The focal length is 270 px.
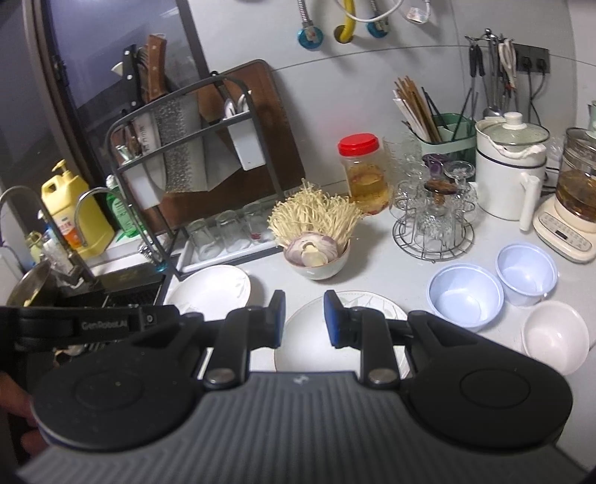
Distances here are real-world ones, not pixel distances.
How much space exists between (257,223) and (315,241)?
0.721ft

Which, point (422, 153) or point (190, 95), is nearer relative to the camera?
point (190, 95)

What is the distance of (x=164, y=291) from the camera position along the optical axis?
0.577 metres

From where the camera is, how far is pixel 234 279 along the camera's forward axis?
524 millimetres

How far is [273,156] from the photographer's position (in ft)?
1.896

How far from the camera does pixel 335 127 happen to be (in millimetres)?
617

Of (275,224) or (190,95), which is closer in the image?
(190,95)

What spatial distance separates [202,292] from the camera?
1.730ft

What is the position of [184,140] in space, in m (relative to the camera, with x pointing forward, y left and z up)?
(0.438, 0.208, 0.154)

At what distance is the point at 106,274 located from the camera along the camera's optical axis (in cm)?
71.5

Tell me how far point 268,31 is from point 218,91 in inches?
7.50

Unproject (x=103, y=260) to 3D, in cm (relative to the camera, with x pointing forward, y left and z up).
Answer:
(75.9, 67.9, -11.0)

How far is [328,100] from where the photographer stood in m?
0.582

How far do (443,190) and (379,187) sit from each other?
0.708 ft

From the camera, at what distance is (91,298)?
0.661m

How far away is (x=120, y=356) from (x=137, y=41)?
833mm

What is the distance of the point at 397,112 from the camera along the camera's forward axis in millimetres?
605

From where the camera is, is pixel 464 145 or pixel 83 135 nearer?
pixel 464 145

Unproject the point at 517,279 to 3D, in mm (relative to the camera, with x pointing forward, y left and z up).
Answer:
(361, -370, -88)

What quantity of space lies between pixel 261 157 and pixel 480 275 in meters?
0.425

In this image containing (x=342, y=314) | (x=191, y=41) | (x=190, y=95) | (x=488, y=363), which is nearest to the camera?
(x=488, y=363)

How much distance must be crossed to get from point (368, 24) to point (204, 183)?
50.0 centimetres

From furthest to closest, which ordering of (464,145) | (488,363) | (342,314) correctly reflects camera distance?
1. (464,145)
2. (342,314)
3. (488,363)
